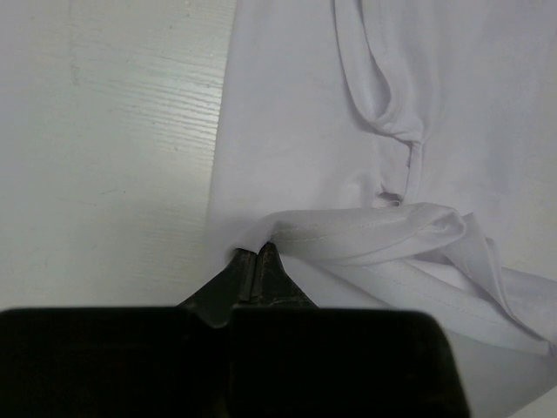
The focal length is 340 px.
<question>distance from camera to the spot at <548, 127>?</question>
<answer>10.1 inches</answer>
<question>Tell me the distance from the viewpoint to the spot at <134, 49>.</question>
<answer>8.9 inches</answer>
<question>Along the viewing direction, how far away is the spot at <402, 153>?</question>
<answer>9.8 inches</answer>
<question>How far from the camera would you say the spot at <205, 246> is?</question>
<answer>9.6 inches</answer>
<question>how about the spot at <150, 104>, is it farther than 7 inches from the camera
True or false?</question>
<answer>True</answer>
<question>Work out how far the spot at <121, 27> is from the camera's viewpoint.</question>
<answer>8.8 inches</answer>
